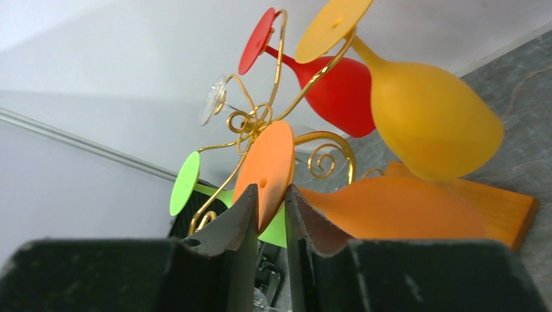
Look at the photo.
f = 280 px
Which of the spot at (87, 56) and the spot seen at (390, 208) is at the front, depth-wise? the spot seen at (390, 208)
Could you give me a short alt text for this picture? A black robot gripper reaches toward a curly gold rack hung with colorful stemmed glasses.
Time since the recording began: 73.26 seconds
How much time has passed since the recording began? 73.26 seconds
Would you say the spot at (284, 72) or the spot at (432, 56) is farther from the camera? the spot at (284, 72)
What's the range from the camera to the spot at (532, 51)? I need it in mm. 395 millimetres
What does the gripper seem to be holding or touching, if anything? It seems to be at the orange stemmed glass, though it is hard to tell whether it has a firm hold.
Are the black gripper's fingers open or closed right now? The fingers are mostly closed, with a narrow gap left between them.
